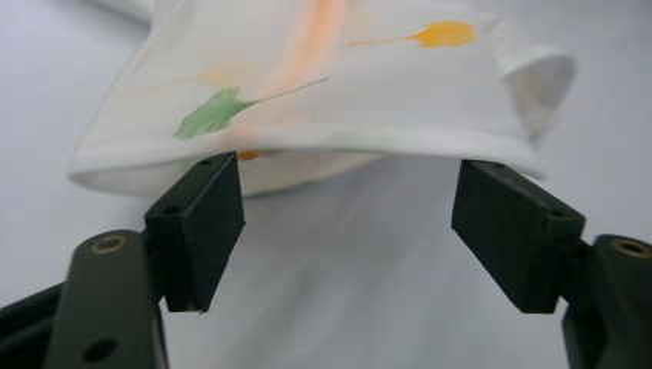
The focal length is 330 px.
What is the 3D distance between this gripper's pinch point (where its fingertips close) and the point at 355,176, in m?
0.071

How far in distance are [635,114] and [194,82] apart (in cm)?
25.3

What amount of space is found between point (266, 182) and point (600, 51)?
0.234 metres

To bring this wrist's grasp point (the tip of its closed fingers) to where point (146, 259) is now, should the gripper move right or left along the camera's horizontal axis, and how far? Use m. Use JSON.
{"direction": "left", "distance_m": 0.046}

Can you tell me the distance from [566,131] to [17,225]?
1.008ft

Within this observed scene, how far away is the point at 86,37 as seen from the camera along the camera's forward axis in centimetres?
24.0

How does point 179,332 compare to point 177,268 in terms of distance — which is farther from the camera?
point 179,332

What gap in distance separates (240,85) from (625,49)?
0.820 feet

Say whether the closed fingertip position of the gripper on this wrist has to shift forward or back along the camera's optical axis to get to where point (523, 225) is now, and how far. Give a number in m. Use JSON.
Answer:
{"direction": "back", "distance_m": 0.035}

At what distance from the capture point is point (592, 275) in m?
0.063

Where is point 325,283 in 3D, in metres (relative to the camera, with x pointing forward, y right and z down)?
(0.156, 0.000, 0.046)

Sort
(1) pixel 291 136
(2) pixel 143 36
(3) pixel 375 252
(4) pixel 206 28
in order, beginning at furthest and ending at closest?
(2) pixel 143 36, (4) pixel 206 28, (3) pixel 375 252, (1) pixel 291 136

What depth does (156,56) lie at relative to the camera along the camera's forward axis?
0.614ft

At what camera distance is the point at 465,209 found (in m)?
0.099

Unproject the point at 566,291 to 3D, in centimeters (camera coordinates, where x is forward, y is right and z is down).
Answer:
(7.1, 5.2, 2.3)

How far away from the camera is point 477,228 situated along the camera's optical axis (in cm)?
9.3

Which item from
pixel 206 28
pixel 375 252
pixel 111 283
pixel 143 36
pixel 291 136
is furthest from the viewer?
pixel 143 36

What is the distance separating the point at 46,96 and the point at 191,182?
205 mm

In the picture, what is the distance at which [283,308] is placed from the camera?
152 mm

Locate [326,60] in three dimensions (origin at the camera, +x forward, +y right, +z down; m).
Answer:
(0.173, 0.000, -0.064)

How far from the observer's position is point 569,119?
0.195m

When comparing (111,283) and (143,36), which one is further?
(143,36)

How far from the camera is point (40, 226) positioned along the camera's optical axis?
0.174 metres

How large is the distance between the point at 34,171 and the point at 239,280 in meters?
0.140

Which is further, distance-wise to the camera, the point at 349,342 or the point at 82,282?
the point at 349,342

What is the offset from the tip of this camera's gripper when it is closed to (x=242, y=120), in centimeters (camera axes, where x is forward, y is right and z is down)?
(3.6, -4.7, -3.0)

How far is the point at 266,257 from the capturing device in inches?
6.42
